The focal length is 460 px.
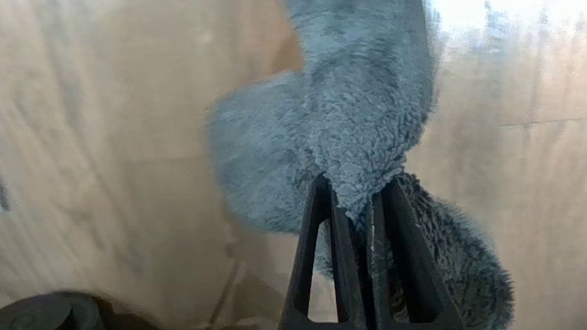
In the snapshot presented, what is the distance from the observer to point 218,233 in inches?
20.04

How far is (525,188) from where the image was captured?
47.5 cm

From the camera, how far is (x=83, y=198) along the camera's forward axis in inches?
19.80

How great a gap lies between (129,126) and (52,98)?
7.8cm

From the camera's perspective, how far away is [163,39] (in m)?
0.442

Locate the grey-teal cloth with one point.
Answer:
(351, 110)

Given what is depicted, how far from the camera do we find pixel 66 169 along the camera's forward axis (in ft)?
1.614

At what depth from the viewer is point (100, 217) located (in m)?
0.510

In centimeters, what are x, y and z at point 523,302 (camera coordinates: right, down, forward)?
(27.7, 16.5, 52.3)

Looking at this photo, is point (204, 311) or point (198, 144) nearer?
point (198, 144)

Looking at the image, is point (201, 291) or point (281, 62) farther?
point (201, 291)

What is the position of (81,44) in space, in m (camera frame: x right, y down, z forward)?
(-0.201, -0.114, 0.447)

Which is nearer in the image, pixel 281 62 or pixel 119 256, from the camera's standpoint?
pixel 281 62

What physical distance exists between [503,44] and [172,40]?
31.4 centimetres

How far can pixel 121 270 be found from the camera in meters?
0.532

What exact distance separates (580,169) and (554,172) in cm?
2.7

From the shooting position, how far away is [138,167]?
0.487 metres

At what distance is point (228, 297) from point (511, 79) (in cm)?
39.0
